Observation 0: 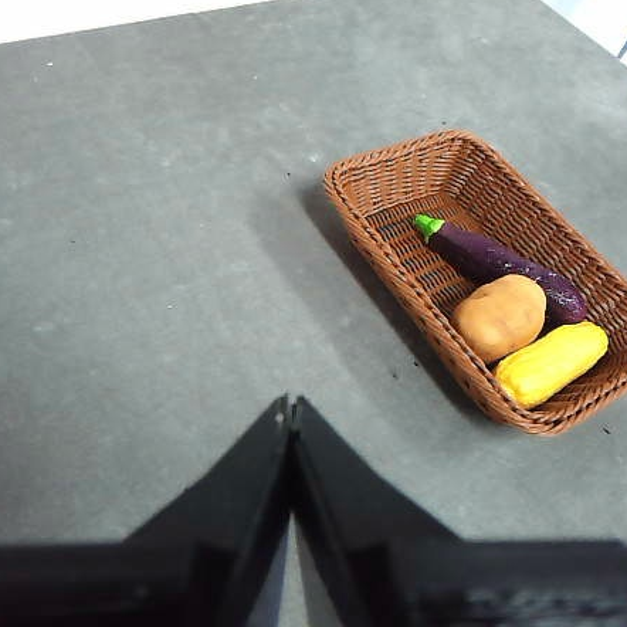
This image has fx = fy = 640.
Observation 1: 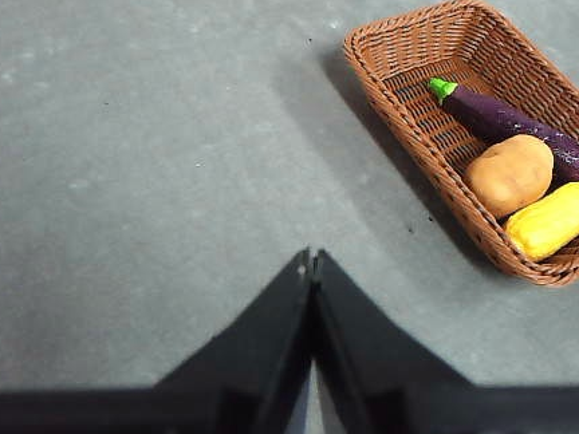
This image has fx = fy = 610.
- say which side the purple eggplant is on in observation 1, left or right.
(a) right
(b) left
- (a) right
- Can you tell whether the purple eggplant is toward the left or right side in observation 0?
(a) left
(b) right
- (b) right
